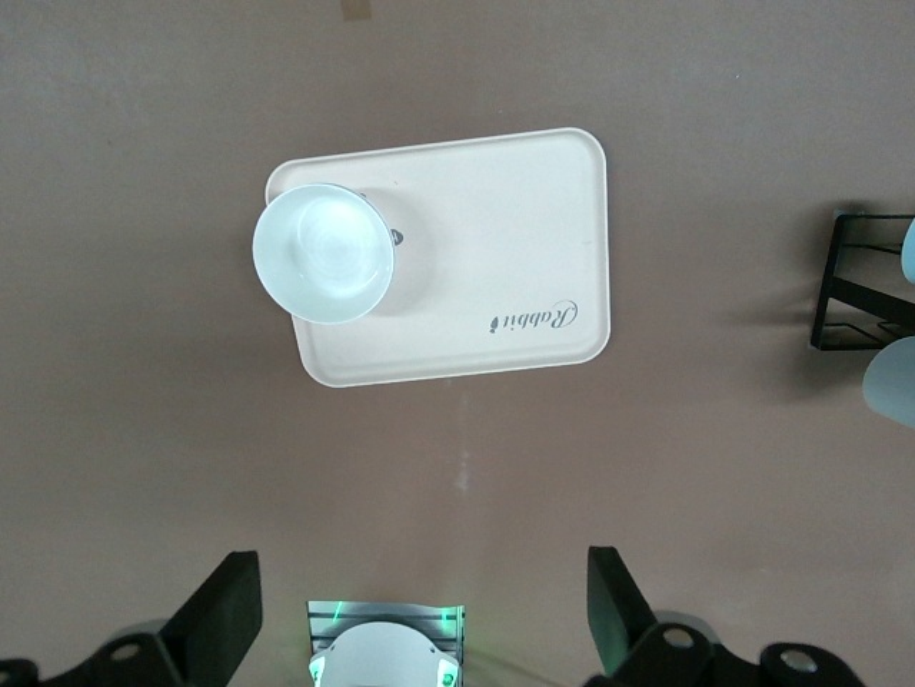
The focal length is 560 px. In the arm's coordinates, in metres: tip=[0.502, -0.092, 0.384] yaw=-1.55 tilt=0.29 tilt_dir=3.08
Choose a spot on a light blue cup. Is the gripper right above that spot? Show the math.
Light blue cup: at (322, 239)
Where the gripper would land: (460, 264)
Gap right in the picture ≈ -0.124 m
Gap up in the picture ≈ 0.030 m
Picture right, in the arm's axes = (cos(yaw), sin(yaw)) = (cos(-1.55), sin(-1.55)) = (0.021, -1.000)
Picture up, in the arm's axes = (-sin(yaw), cos(yaw)) = (1.000, 0.021)
Move = gap right × picture right + gap up × picture up = -0.124 × (0.021, -1.000) + 0.030 × (1.000, 0.021) = (0.027, 0.125) m
New position = tip + move = (0.502, -0.092) + (0.027, 0.125) = (0.529, 0.033) m
Distance to move = √(0.027² + 0.125²) = 0.128 m
Lined up (within 0.02 m)? 0.128 ≥ 0.02, so no
